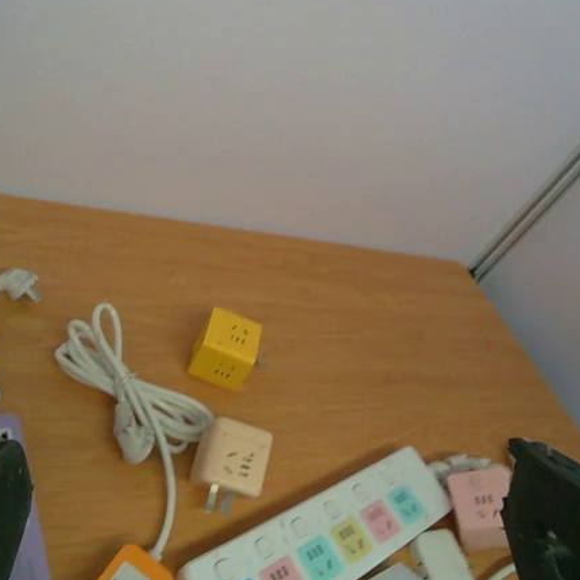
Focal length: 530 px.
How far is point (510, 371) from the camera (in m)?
0.828
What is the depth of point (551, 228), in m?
0.926
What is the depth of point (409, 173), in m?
0.816
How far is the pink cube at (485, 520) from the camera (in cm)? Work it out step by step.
Actual size ≈ 7.7 cm
Endpoints: (477, 471), (490, 548)
Size in the image = √((490 − 477)² + (548 − 471)²) = 78 px
Distance = focal length × actual size / size in the image = 530 × 7.7 / 78 = 52.3 cm
